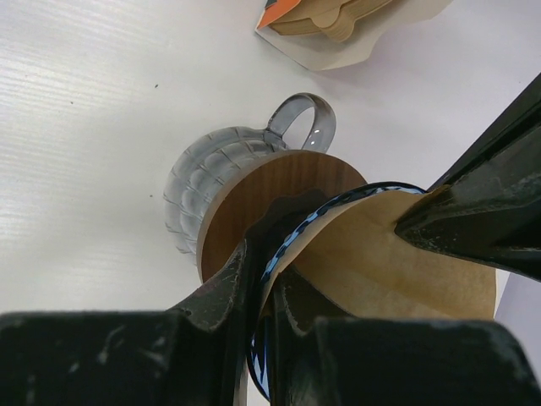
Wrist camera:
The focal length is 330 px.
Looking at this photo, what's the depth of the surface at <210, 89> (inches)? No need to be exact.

Approx. 9in.

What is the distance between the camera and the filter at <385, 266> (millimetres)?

Approx. 144mm.

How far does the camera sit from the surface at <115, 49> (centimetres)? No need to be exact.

Approx. 20cm.

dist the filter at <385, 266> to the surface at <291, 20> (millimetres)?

Approx. 172mm.

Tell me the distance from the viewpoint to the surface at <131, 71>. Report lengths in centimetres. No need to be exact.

Approx. 21cm.

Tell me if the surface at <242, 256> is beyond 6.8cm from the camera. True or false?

True.

